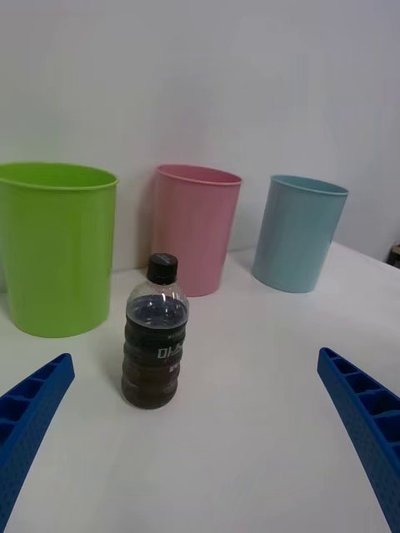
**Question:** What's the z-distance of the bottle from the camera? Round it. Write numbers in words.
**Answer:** thirty-three centimetres

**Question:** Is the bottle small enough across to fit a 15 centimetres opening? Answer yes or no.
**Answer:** yes

